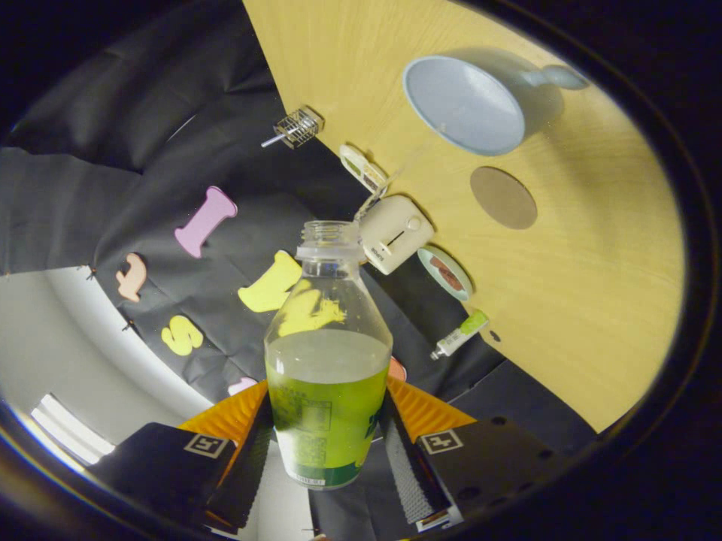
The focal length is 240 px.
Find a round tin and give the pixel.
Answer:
(444,273)

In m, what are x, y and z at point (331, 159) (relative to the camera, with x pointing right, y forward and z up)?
(-0.082, 0.704, 0.412)

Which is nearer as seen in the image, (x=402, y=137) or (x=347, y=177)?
(x=402, y=137)

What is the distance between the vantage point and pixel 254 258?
0.786m

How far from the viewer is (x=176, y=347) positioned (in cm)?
85.2

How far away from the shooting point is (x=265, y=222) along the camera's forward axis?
2.460ft

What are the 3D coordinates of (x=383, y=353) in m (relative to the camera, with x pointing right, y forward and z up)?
(0.011, 0.100, -0.041)

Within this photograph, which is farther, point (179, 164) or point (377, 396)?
point (179, 164)

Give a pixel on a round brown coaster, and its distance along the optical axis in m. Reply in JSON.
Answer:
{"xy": [502, 198], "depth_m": 0.300}

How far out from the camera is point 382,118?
1.199 feet

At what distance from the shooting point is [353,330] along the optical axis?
0.096 metres

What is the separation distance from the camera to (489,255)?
0.480 metres

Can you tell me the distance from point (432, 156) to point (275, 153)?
0.553 m

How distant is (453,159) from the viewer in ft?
1.083

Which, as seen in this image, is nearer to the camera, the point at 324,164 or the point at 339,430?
the point at 339,430

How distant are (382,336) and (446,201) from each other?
1.470 feet

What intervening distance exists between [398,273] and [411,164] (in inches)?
17.54

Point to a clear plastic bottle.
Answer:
[328, 361]

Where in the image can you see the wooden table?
(586, 315)

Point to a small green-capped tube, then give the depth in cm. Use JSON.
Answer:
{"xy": [459, 333], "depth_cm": 66.1}

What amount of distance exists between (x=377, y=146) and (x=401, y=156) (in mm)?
80

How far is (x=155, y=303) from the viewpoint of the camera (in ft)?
2.577

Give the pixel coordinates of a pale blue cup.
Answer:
(463, 104)
